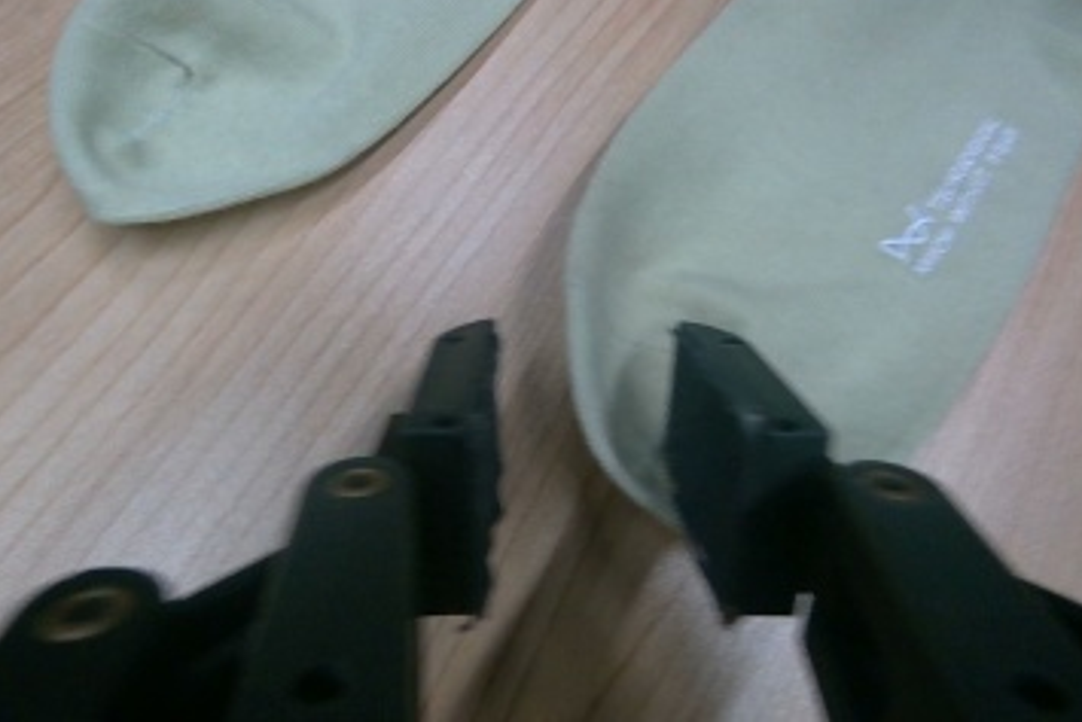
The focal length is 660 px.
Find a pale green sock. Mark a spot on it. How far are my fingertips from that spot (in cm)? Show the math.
Where the fingertips would meet: pixel (580, 400), depth ≈ 11.4 cm
Pale green sock: pixel (818, 205), depth ≈ 13.0 cm
Forward = object depth - fingertip depth = 13.0 - 11.4 = 1.6 cm
Right of the fingertips ≈ 4.8 cm
Down from the fingertips ≈ -3.7 cm
Total distance = sqrt(forward^2 + right^2 + down^2) = sqrt(1.6^2 + 4.8^2 + (-3.7)^2) = 6.3 cm
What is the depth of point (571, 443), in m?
0.11
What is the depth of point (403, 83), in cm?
13.9
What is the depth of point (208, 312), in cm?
11.9
